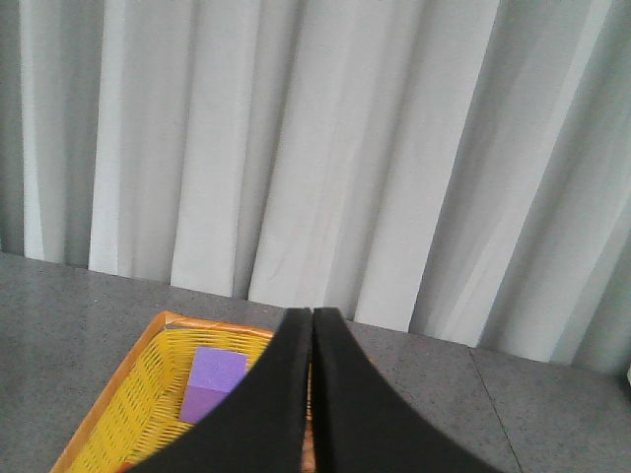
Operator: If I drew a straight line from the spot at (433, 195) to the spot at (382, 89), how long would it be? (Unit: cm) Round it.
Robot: Roughly 17 cm in a straight line.
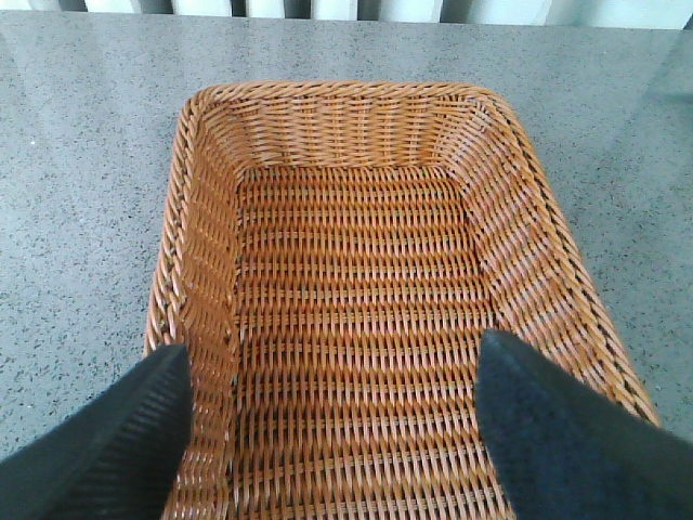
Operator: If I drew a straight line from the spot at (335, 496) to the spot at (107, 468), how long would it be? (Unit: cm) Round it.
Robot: Roughly 23 cm in a straight line.
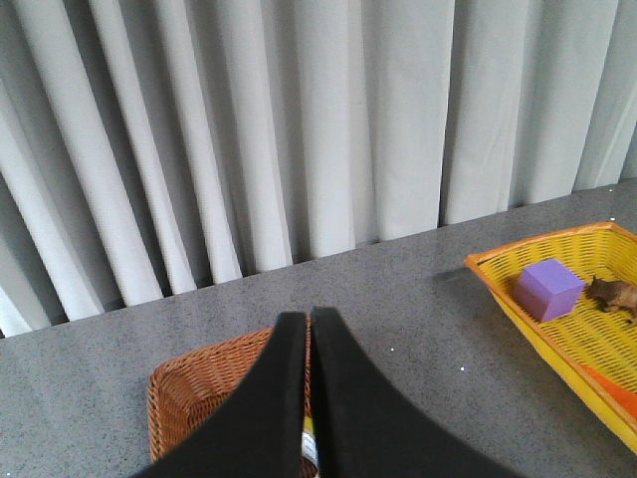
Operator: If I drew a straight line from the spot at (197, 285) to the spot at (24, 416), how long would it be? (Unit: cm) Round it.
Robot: Roughly 30 cm in a straight line.
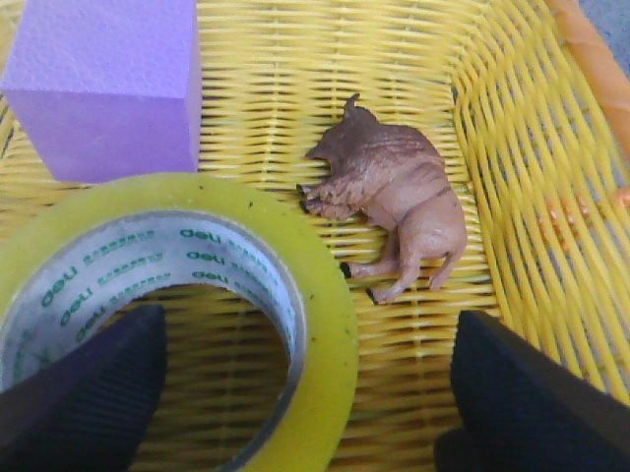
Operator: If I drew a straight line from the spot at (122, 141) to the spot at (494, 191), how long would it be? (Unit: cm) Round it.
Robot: Roughly 16 cm in a straight line.
